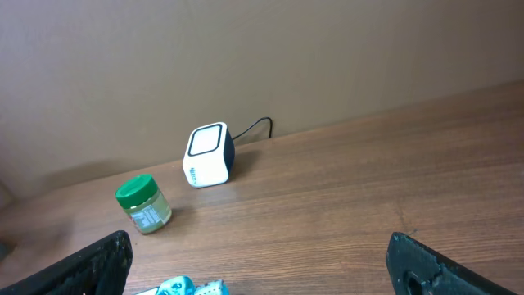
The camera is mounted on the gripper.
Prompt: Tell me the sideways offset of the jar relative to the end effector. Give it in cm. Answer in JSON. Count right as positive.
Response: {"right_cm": -19.3}

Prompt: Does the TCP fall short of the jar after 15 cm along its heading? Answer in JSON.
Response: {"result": true}

